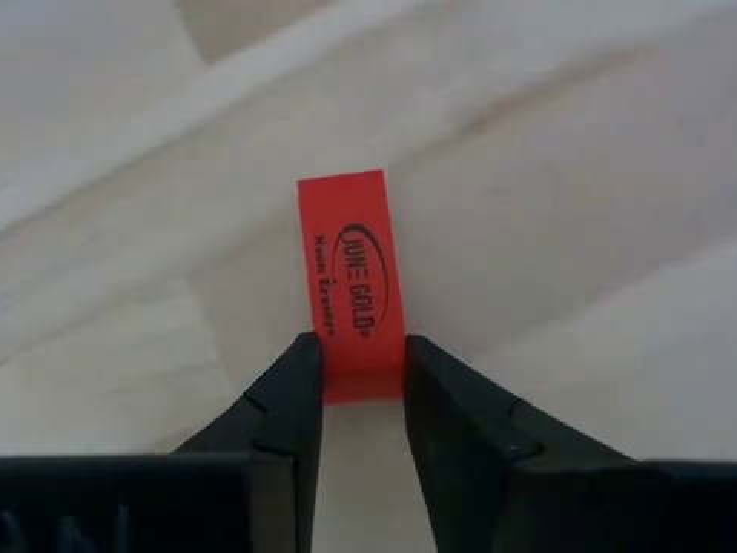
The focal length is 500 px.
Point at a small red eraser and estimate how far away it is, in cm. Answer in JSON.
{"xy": [350, 258], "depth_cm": 10.4}
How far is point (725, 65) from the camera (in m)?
0.11
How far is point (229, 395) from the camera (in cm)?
10.9
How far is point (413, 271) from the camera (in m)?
0.11
